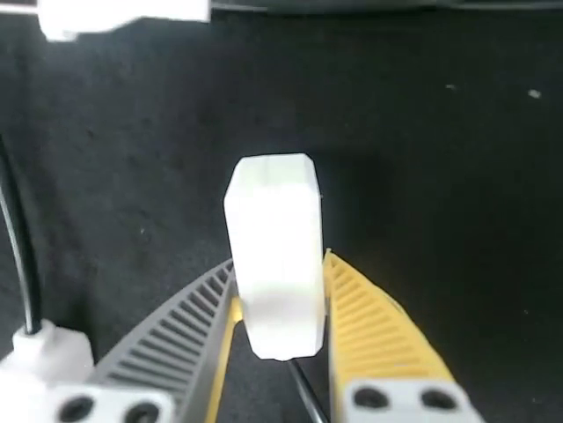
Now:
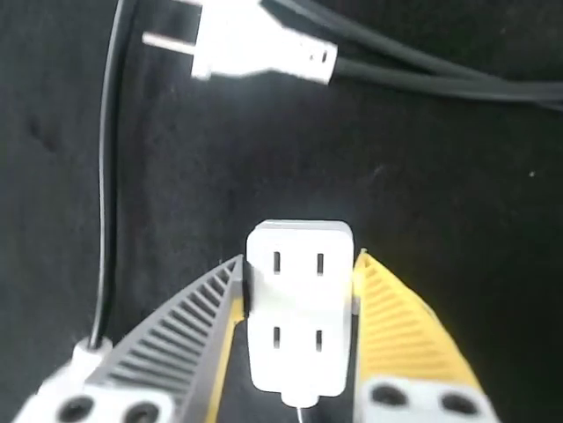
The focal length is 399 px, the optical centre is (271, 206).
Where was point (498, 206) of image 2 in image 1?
[414, 129]
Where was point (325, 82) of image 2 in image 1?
[205, 21]
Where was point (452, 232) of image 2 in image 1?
[370, 163]
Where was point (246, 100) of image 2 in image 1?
[129, 56]
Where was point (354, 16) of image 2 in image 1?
out of view
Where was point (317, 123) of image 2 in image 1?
[209, 70]
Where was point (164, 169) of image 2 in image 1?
[63, 145]
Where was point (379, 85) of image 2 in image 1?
[267, 17]
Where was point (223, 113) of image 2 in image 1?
[108, 74]
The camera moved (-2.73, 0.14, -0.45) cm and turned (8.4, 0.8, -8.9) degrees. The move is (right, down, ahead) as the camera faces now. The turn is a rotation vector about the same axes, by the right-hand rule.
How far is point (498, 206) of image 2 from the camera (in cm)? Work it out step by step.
Match in image 1: (414, 129)
Lens distortion: small
With the camera's turn undone = (414, 129) rotated by (-8.4, -0.8, 8.9) degrees = (411, 210)
Disparity in x = 411 − 498 = -87 px
Pixels from centre = 411 − 271 = 140 px
Depth = (focal length × move right − pixels from centre × move ahead) ÷ disparity = (399 × (-2.73) − 140 × (-0.45)) ÷ (-87) = (-1089.27 − (-63)) ÷ (-87) = -1026.27 ÷ (-87) = 11.8 cm
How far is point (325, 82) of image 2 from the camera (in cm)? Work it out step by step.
Match in image 1: (205, 21)
Lens distortion: small
With the camera's turn undone = (205, 21) rotated by (-8.4, -0.8, 8.9) degrees = (227, 80)
Disparity in x = 227 − 325 = -98 px
Pixels from centre = 227 − 271 = -44 px
Depth = (focal length × move right − pixels from centre × move ahead) ÷ disparity = (399 × (-2.73) − (-44) × (-0.45)) ÷ (-98) = (-1089.27 − 19.8) ÷ (-98) = -1109.07 ÷ (-98) = 11.3 cm
